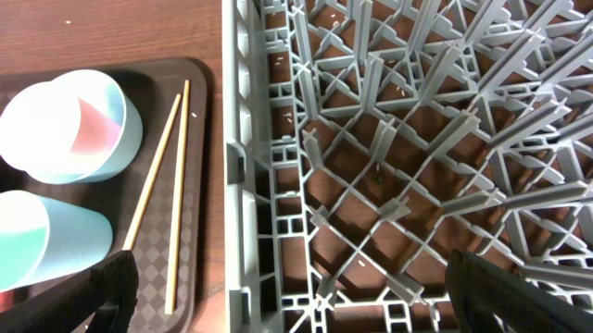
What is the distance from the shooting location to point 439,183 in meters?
0.272

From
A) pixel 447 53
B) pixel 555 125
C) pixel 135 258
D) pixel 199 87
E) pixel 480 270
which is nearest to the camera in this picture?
pixel 480 270

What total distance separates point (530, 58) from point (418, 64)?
10.0cm

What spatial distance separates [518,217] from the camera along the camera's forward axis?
242 millimetres

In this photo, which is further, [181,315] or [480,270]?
[181,315]

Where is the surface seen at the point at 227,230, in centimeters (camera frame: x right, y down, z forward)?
(-4.2, 4.2, 19.0)

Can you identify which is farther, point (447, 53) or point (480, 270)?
point (447, 53)

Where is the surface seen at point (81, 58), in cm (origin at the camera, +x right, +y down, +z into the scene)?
(-26.7, -13.4, 37.4)

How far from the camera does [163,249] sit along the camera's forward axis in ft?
0.965

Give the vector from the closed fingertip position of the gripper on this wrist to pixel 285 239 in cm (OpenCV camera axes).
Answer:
(-0.7, 3.4, 18.4)

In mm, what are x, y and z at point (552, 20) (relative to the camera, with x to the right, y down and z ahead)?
(247, -138, 285)

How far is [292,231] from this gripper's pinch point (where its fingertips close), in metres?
0.177

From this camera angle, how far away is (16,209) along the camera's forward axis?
24.9 centimetres

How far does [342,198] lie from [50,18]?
453 mm

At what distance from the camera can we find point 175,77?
0.341 metres

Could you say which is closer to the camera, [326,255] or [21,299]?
[326,255]

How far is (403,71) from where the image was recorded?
29.4 cm

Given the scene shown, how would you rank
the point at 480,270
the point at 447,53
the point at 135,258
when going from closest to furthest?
the point at 480,270
the point at 447,53
the point at 135,258

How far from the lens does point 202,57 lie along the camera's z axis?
0.348m

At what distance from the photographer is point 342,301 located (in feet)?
0.832

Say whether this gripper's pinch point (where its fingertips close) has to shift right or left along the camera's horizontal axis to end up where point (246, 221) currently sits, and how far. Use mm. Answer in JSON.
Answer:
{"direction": "left", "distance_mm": 32}

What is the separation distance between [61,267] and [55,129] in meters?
0.116

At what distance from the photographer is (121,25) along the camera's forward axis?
0.378 metres

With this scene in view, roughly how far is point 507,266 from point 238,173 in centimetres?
23.0

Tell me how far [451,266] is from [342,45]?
261mm

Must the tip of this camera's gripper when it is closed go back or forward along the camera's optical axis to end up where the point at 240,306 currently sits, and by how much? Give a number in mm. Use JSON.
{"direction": "forward", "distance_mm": 96}

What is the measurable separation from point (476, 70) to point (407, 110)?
2.79 inches
